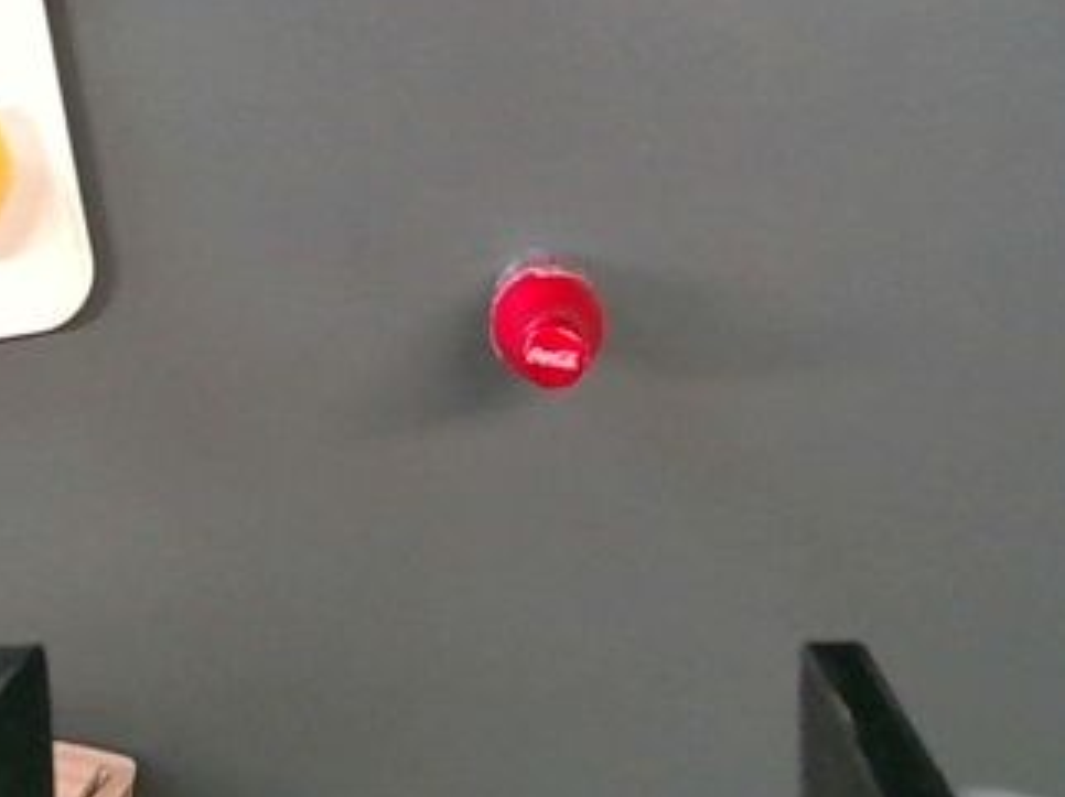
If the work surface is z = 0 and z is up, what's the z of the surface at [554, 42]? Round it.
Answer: 0.00 meters.
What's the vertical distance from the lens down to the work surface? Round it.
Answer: 0.69 meters.
